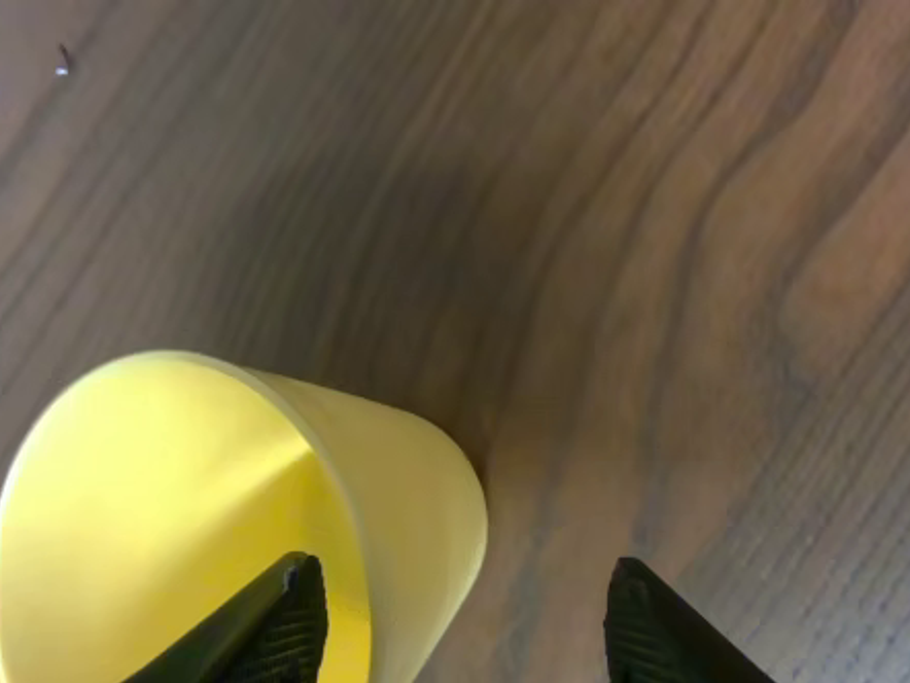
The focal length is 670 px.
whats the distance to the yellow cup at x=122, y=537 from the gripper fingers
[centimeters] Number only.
7.4
